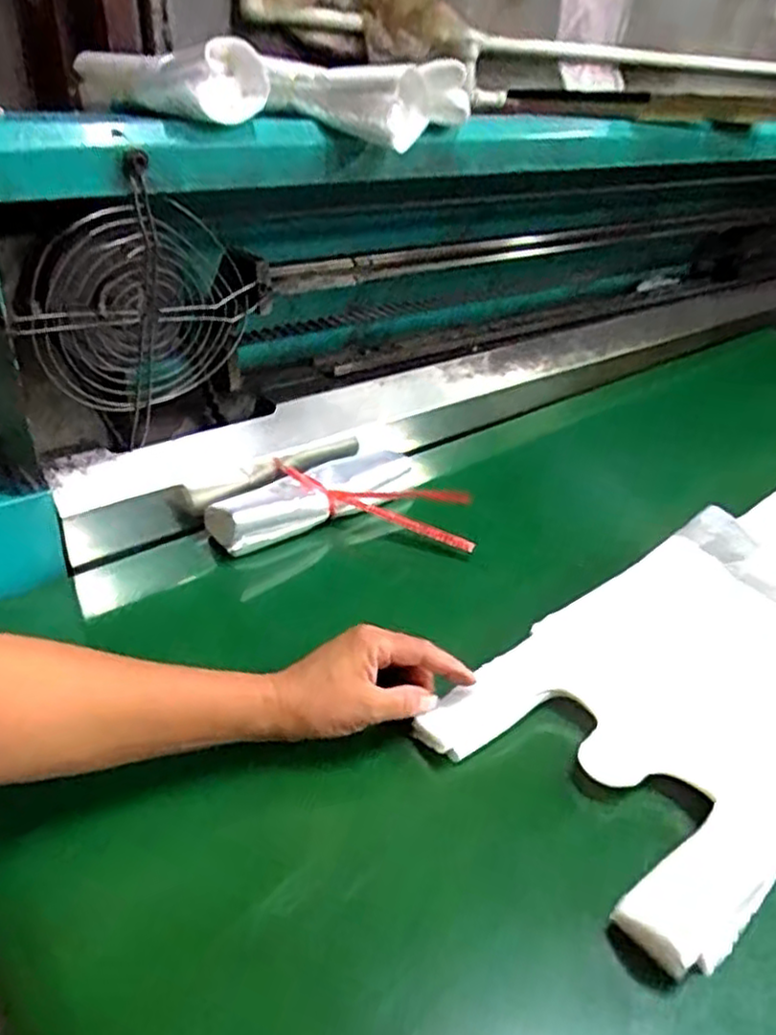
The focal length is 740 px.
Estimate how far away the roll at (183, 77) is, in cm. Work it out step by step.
Edge pixels: (79, 98), (268, 76)
True size ~ 15.3 cm
Size in the image = sqrt((268 - 79)**2 + (98 - 76)**2) = 190 px
Distance = focal length * true size / size in the image = 740 * 15.3 / 190 = 59.6 cm
